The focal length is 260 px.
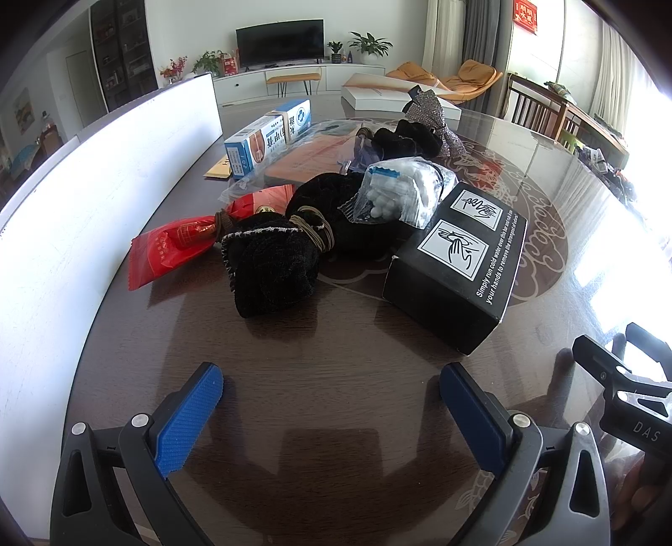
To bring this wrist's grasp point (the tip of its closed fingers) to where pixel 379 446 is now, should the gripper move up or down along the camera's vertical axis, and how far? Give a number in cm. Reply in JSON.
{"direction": "down", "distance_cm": 3.4}

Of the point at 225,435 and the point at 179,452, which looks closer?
the point at 179,452

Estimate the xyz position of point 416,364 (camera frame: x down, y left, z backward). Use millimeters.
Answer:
(37, -43, -120)

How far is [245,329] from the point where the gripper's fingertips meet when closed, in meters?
0.047

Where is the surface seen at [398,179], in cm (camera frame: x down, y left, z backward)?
(-5.1, -3.2, -10.9)

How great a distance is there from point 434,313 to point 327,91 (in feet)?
9.191

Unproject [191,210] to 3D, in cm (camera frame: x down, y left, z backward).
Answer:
(-7.0, 12.1, -19.5)

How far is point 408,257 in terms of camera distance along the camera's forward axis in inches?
4.46

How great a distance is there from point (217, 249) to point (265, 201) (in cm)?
4.8

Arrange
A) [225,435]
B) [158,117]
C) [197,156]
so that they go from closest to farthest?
1. [225,435]
2. [158,117]
3. [197,156]

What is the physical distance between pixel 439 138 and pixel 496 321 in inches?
8.49

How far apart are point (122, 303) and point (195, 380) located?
111 mm

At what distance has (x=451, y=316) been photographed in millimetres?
112

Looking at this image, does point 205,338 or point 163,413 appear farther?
point 205,338

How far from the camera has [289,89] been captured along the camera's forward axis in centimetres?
194.4

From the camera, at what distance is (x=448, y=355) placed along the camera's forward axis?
0.401 ft

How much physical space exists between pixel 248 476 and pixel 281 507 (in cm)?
2.1

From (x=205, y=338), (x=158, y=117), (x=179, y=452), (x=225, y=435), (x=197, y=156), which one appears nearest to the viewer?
(x=179, y=452)

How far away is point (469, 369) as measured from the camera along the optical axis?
0.117 meters

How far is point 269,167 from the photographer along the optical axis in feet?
0.678

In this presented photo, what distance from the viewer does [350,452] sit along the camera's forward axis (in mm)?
97

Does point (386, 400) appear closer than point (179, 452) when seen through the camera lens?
No

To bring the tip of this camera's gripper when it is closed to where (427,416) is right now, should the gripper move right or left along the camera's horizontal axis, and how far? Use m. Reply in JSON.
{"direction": "right", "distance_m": 0.046}

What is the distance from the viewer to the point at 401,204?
112mm

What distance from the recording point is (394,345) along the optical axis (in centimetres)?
12.6

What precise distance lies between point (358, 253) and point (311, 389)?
0.080m

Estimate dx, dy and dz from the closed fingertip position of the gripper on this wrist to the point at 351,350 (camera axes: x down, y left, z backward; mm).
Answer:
(-5, -11, 5)
